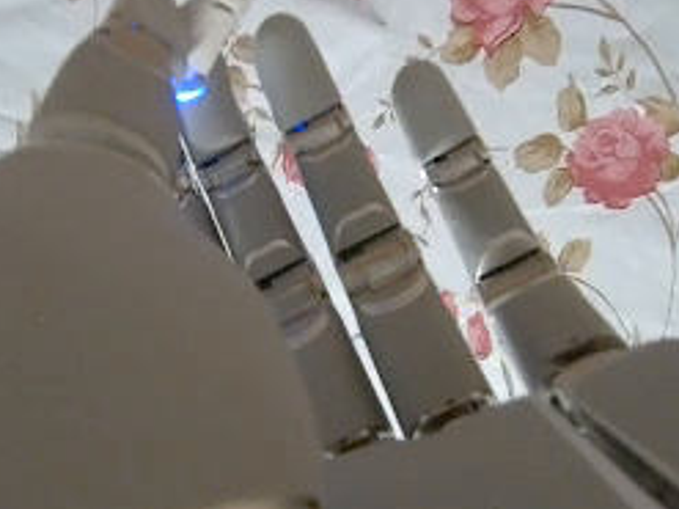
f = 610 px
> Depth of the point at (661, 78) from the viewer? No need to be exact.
0.35m or so.
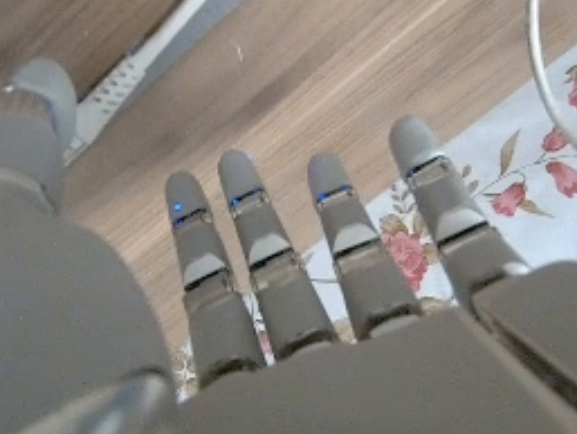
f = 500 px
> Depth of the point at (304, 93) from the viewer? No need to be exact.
0.25m or so.
